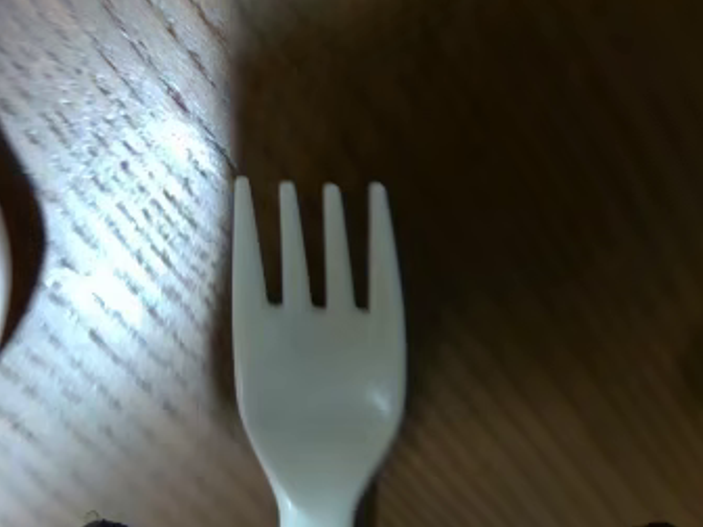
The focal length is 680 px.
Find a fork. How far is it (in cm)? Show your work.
Position in the image: (319, 356)
Edge pixels: (250, 436), (392, 436)
Apparent size = 392 - 250 = 142 px
Real size: about 2.3 cm
Depth = focal length * real size / apparent size = 680 * 2.3 / 142 = 11.0 cm
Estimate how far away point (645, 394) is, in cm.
10.9
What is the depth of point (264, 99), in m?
0.087
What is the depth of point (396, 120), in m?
0.088
